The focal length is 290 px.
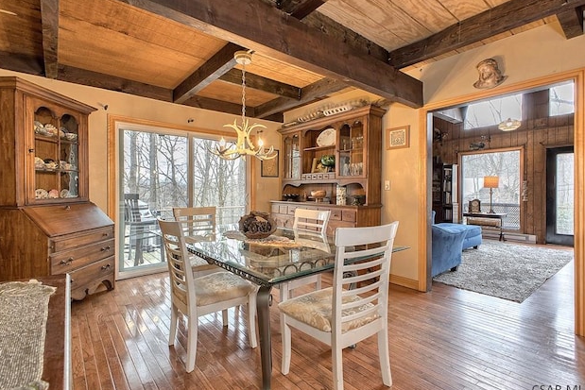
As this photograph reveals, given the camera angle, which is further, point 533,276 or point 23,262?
point 533,276

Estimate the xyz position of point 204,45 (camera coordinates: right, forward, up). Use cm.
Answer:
(-84, 282, 143)

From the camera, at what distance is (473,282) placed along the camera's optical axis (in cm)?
374

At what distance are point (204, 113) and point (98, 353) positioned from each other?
3.37 meters

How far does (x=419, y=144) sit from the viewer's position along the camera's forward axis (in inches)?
138

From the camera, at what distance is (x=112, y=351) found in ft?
6.98

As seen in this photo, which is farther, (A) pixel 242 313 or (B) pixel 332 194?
(B) pixel 332 194

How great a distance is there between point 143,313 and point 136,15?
2.58 meters

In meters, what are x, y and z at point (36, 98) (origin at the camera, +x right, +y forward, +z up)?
(-2.44, 2.80, 0.92)

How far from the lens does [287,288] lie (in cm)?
232

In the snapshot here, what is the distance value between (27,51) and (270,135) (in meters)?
3.22

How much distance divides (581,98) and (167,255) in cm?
349

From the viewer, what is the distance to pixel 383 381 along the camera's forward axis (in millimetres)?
1811

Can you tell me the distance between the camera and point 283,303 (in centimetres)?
189

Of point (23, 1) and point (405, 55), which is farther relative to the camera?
point (405, 55)

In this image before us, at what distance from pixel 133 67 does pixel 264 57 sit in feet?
5.04

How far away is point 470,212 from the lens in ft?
25.5

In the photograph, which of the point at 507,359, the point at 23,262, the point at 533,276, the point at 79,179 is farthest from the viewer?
the point at 533,276

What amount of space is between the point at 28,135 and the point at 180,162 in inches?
70.7

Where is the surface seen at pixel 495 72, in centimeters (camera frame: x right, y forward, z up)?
(193, 281, 116)

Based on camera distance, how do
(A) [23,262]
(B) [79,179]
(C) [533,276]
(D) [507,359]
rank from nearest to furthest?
1. (D) [507,359]
2. (A) [23,262]
3. (B) [79,179]
4. (C) [533,276]

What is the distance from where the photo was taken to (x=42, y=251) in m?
2.59

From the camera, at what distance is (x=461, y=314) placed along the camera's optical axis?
9.16 feet
